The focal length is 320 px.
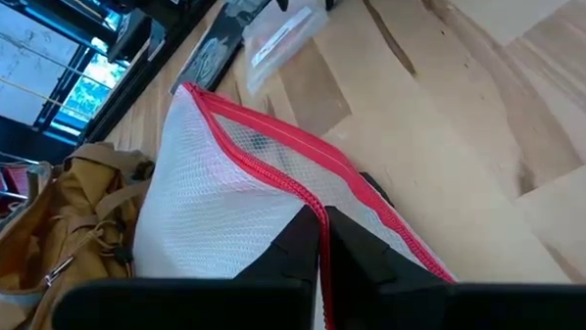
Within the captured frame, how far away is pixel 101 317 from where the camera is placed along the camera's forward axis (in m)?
0.034

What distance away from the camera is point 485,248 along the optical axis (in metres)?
0.143

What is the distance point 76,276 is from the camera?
27.7cm

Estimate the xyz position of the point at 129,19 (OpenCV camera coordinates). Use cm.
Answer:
(-52.5, -46.9, 100.9)

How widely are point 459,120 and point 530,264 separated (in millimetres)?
79

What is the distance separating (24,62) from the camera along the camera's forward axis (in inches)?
110.86

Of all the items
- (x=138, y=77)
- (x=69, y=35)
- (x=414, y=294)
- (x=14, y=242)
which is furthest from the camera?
(x=69, y=35)

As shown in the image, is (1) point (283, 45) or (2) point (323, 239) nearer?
(2) point (323, 239)

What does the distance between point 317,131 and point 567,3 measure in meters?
0.155

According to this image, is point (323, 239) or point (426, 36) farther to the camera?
point (426, 36)

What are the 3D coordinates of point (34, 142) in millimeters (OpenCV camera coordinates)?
(-2695, -235, 3243)

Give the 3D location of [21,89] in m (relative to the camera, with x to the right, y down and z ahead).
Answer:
(-2.561, -0.710, 2.930)

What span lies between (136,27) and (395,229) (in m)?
1.027

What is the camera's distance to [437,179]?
0.169 m

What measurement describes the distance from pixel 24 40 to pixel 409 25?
11.903 ft

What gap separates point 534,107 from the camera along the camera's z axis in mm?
151

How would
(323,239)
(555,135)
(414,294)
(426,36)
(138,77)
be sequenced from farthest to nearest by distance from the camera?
(138,77) > (426,36) > (555,135) > (323,239) > (414,294)

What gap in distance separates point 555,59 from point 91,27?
1.276m

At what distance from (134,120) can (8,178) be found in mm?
3692

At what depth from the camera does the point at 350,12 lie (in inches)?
10.68

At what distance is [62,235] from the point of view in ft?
1.081

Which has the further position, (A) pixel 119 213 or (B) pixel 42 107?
(B) pixel 42 107

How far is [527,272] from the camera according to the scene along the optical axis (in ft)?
0.425
